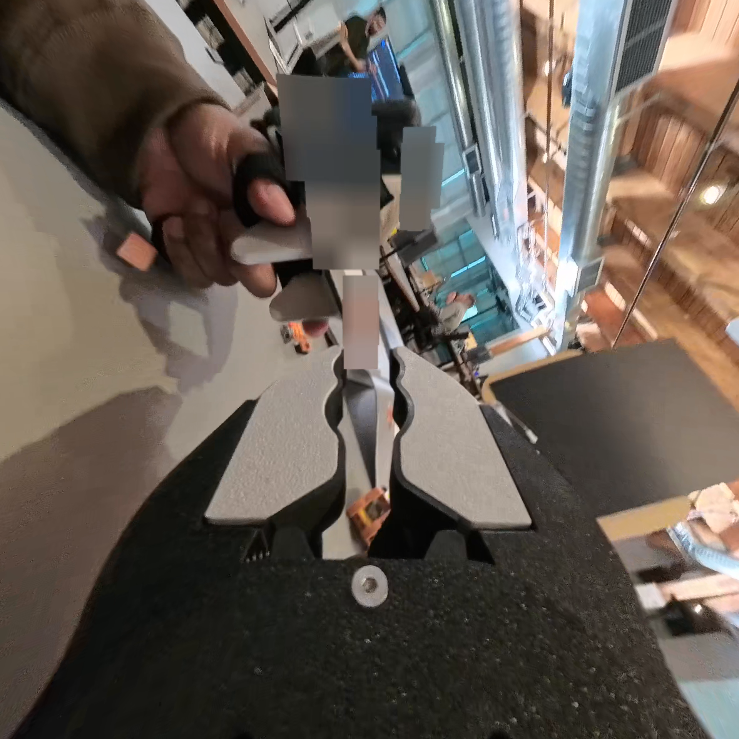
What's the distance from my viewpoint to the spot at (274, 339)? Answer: Approximately 30.6 centimeters.
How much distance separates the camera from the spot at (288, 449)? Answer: Approximately 7.9 centimeters.
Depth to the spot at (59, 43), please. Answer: Approximately 15.7 centimeters.
